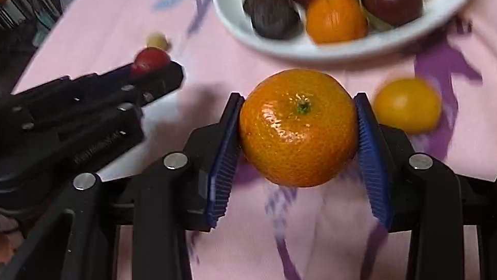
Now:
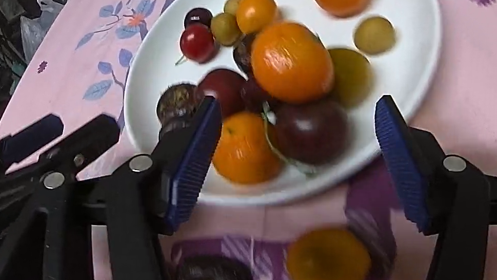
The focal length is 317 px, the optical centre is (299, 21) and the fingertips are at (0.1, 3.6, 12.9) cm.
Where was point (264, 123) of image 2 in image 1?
out of view
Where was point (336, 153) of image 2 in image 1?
[410, 19]
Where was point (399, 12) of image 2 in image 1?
out of view
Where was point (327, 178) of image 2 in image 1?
[403, 36]
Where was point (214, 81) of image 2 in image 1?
out of view
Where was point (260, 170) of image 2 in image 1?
[351, 30]
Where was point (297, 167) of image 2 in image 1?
[379, 30]
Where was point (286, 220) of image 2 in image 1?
[365, 76]
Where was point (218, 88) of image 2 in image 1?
out of view
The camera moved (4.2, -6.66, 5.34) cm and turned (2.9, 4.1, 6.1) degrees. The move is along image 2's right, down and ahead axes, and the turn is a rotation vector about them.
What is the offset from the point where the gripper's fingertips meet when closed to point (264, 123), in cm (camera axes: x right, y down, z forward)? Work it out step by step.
Same point in image 1: out of view, so can't triangulate
Depth ≈ 16.6 cm
Right of the camera ≈ -1.9 cm
Down from the camera ≈ 5.5 cm
From the fingertips = (right, down, depth) - fingertips = (-1.9, 5.5, 16.6) - (0.1, 3.6, 12.9) = (-2.0, 1.9, 3.7) cm
Between the fingers? no
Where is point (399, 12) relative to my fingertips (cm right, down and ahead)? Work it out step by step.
Same point in image 1: out of view, so can't triangulate
Depth ≈ 22.9 cm
Right of the camera ≈ 7.5 cm
Down from the camera ≈ -0.7 cm
From the fingertips = (right, down, depth) - fingertips = (7.5, -0.7, 22.9) - (0.1, 3.6, 12.9) = (7.4, -4.3, 10.0) cm
Between the fingers? no
